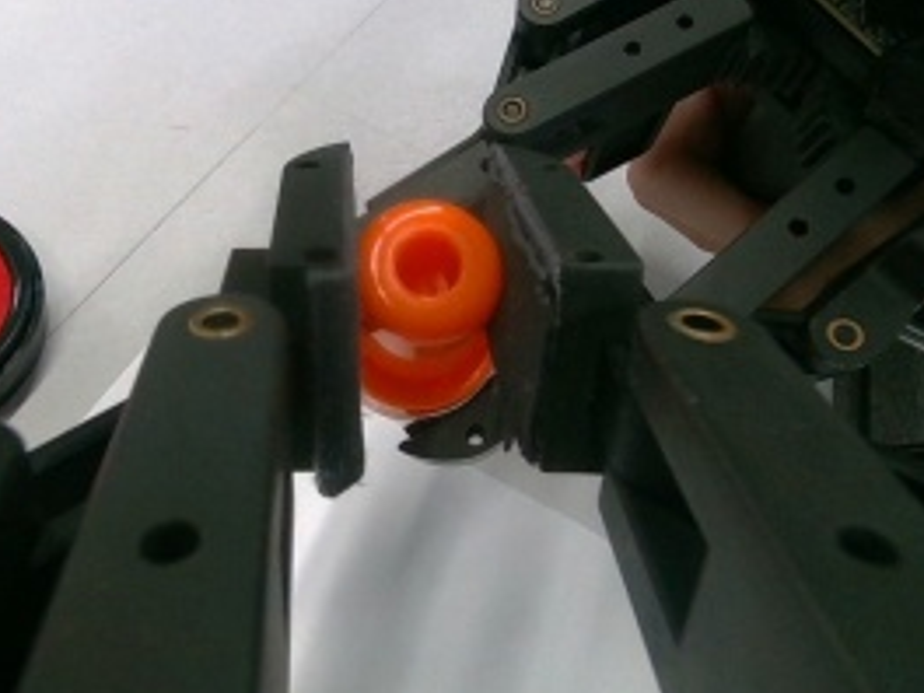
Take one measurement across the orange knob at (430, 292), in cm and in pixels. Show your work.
Actual span ≈ 2.8 cm
Edges: (430, 201), (430, 411)
Span in pixels = 411 − 201 = 210 px
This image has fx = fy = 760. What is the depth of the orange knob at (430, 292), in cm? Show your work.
Distance = focal length × actual span / span in pixels = 760 × 2.8 / 210 = 10.1 cm
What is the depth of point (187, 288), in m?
0.202
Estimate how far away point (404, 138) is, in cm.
26.3
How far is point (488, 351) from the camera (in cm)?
10.2
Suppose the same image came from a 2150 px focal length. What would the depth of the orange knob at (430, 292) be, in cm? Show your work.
Distance = focal length × actual span / span in pixels = 2150 × 2.8 / 210 = 28.7 cm
